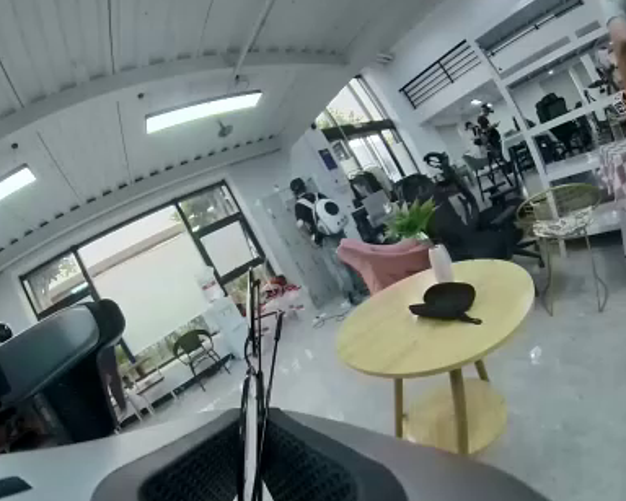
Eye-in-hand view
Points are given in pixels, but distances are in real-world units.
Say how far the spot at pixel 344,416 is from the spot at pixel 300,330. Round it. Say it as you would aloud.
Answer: Six feet.
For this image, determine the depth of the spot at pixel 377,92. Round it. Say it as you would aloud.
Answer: Twenty-four feet.
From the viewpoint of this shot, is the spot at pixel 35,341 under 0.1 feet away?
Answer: No.
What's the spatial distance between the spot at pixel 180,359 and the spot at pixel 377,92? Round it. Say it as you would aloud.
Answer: Twenty-eight feet.
